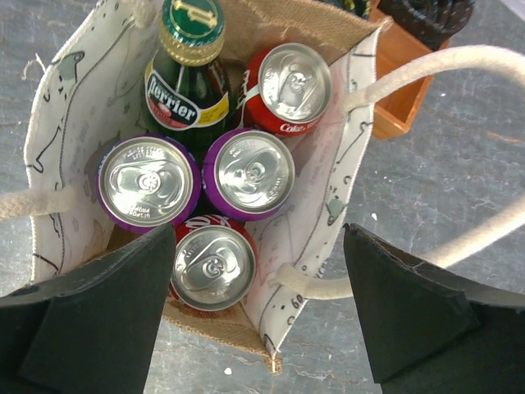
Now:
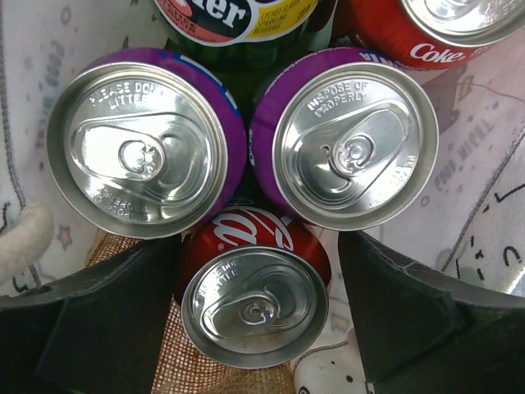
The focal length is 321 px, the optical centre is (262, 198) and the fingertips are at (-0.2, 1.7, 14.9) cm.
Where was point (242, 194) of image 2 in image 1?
[200, 211]
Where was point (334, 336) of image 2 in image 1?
[272, 289]
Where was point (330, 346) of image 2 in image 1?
[272, 295]
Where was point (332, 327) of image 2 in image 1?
[270, 286]
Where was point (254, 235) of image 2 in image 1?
[208, 223]
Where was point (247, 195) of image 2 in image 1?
[202, 212]
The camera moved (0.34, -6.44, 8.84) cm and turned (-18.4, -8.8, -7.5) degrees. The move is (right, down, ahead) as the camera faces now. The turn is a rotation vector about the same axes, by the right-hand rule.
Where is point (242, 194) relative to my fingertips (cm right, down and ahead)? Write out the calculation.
In image 1: (200, 211)
Lens distortion: small
With the camera's turn undone = (200, 211) rotated by (18.4, 8.8, 7.5) degrees = (255, 101)
Disparity in y = 101 - 194 = -93 px
Pixels from centre = 101 - 198 = -97 px
Depth = (focal length * move down - pixels from centre * move ahead) / disparity = (321 * (-6.44) - (-97) * 8.84) / (-93) = (-2067.24 - (-857.48)) / (-93) = -1209.76 / (-93) = 13.0 cm
Right of the camera = (x - centre x) * depth / focal length = (242 - 262) * 13.0 / 321 = -0.8 cm
Down from the camera = (y - centre y) * depth / focal length = (194 - 198) * 13.0 / 321 = -0.2 cm
From the fingertips = (right, down, depth) - fingertips = (-0.8, -0.2, 13.0) - (-0.2, 1.7, 14.9) = (-0.6, -1.9, -1.9) cm
Between the fingers? no
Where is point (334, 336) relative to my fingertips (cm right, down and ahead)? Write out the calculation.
In image 1: (272, 289)
Lens distortion: small
With the camera's turn undone = (272, 289) rotated by (18.4, 8.8, 7.5) degrees = (316, 188)
Disparity in y = 188 - 336 = -148 px
Pixels from centre = 188 - 198 = -10 px
Depth = (focal length * move down - pixels from centre * move ahead) / disparity = (321 * (-6.44) - (-10) * 8.84) / (-148) = (-2067.24 - (-88.4)) / (-148) = -1978.84 / (-148) = 13.4 cm
Right of the camera = (x - centre x) * depth / focal length = (334 - 262) * 13.4 / 321 = 3.0 cm
Down from the camera = (y - centre y) * depth / focal length = (336 - 198) * 13.4 / 321 = 5.8 cm
From the fingertips = (right, down, depth) - fingertips = (3.0, 5.8, 13.4) - (-0.2, 1.7, 14.9) = (3.2, 4.1, -1.5) cm
Between the fingers? maybe
